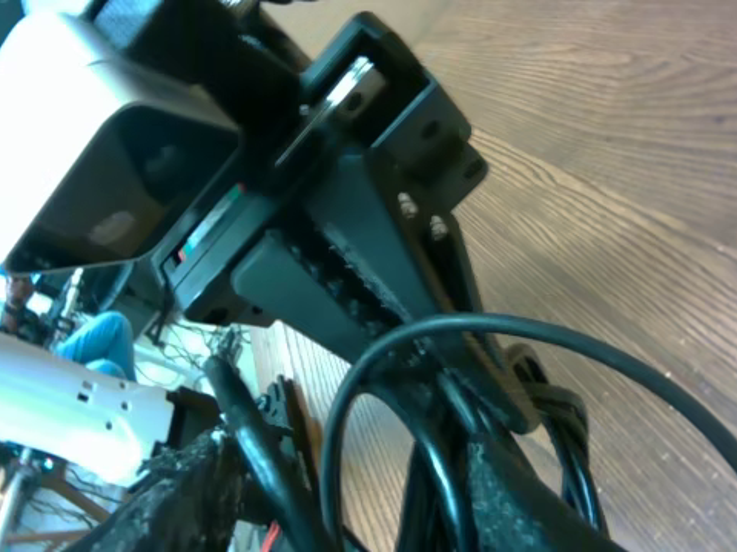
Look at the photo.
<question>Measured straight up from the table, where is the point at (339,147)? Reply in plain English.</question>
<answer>The point at (339,147) is 26.8 cm above the table.</answer>
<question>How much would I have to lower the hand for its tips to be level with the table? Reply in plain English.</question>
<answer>The tool tip's height over the table is 24.9 cm.</answer>
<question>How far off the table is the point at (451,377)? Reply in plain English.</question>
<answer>Measured up from the table, the point at (451,377) is at 22.6 cm.</answer>
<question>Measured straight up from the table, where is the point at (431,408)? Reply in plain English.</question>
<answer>Measured up from the table, the point at (431,408) is at 22.6 cm.</answer>
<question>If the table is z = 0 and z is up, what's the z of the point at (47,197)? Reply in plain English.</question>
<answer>Relative to the table, the height of the point at (47,197) is 31.5 cm.</answer>
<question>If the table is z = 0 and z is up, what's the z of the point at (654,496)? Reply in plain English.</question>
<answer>The point at (654,496) is 0.0 cm above the table.</answer>
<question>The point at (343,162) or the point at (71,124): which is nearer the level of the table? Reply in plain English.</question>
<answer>The one that's lower is the point at (343,162).</answer>
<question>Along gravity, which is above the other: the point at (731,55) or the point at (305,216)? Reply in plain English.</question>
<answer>The one that's higher is the point at (305,216).</answer>
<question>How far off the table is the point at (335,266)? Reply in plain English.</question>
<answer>Relative to the table, the height of the point at (335,266) is 25.1 cm.</answer>
